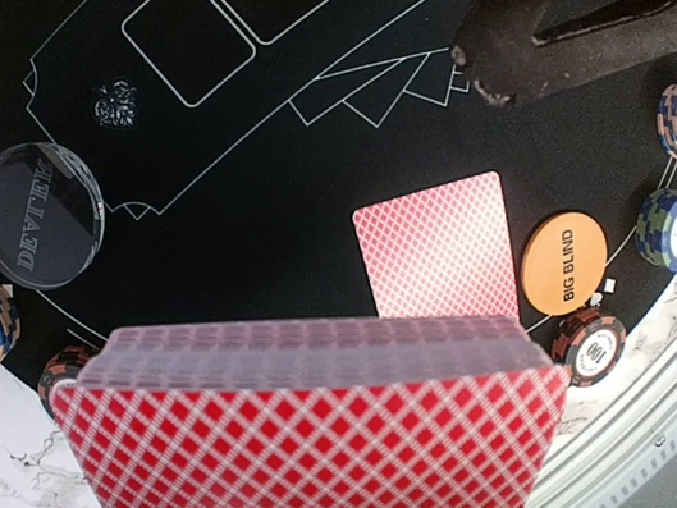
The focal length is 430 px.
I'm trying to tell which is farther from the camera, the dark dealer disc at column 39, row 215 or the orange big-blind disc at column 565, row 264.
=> orange big-blind disc
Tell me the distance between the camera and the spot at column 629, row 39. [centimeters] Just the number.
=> 6.5
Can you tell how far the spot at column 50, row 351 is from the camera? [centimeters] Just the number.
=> 16.5
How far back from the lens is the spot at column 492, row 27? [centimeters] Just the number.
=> 6.3
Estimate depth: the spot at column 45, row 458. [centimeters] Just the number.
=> 18.4
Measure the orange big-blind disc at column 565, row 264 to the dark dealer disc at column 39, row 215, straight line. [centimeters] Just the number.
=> 22.5
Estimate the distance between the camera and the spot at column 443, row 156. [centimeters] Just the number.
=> 16.3
